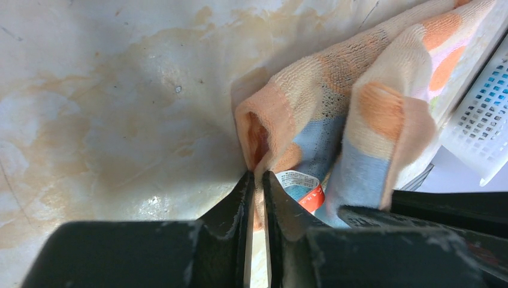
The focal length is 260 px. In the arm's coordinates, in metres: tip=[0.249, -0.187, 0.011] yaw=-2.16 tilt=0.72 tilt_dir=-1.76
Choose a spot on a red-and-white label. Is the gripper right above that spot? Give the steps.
Red-and-white label: at (309, 183)
Going straight down, the gripper lands at: (258, 177)
Gap right in the picture ≈ 0.025 m
Gap up in the picture ≈ -0.006 m
Picture right, in the arm's axes = (cos(yaw), sin(yaw)) = (cos(-2.16), sin(-2.16)) = (-0.556, -0.831)
Picture up, in the arm's axes = (-sin(yaw), cos(yaw)) = (0.831, -0.556)
Move = gap right * picture right + gap up * picture up = 0.025 * (-0.556, -0.831) + (-0.006) * (0.831, -0.556) = (-0.019, -0.017) m
Target = tip + move = (0.249, -0.187) + (-0.019, -0.017) = (0.230, -0.204) m
Length of the move = sqrt((-0.019)^2 + (-0.017)^2) = 0.025 m
Lined up (within 0.02 m)? 0.025 >= 0.02, so no
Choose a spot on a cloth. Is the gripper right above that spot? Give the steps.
Cloth: at (293, 116)
Going straight down, the gripper lands at: (258, 177)
Gap right in the picture ≈ 0.004 m
Gap up in the picture ≈ 0.046 m
Picture right, in the arm's axes = (cos(yaw), sin(yaw)) = (cos(-2.16), sin(-2.16)) = (-0.556, -0.831)
Picture up, in the arm's axes = (-sin(yaw), cos(yaw)) = (0.831, -0.556)
Move = gap right * picture right + gap up * picture up = 0.004 * (-0.556, -0.831) + 0.046 * (0.831, -0.556) = (0.036, -0.029) m
Target = tip + move = (0.249, -0.187) + (0.036, -0.029) = (0.285, -0.216) m
Length of the move = sqrt(0.036^2 + (-0.029)^2) = 0.046 m
Lined up (within 0.02 m)? 0.046 >= 0.02, so no
